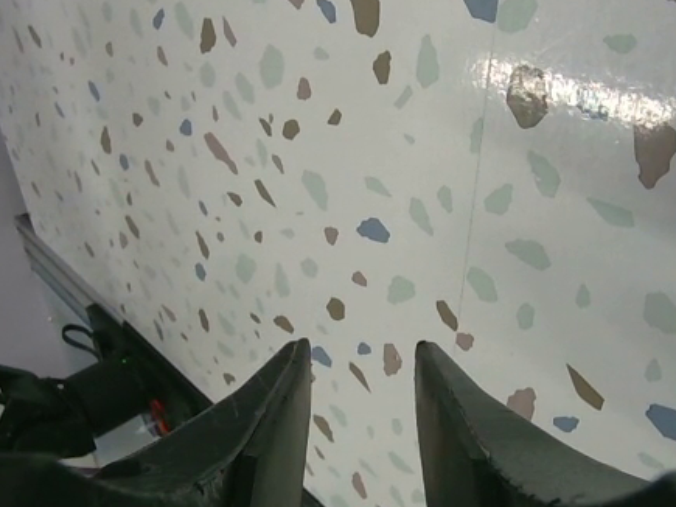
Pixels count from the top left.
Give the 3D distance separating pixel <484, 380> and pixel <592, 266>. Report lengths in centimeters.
7.8
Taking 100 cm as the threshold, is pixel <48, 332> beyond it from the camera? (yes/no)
no
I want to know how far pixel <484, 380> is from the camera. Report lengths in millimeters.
246
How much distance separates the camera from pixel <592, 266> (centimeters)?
18.8
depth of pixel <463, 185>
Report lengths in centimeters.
21.6
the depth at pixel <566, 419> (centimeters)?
22.0
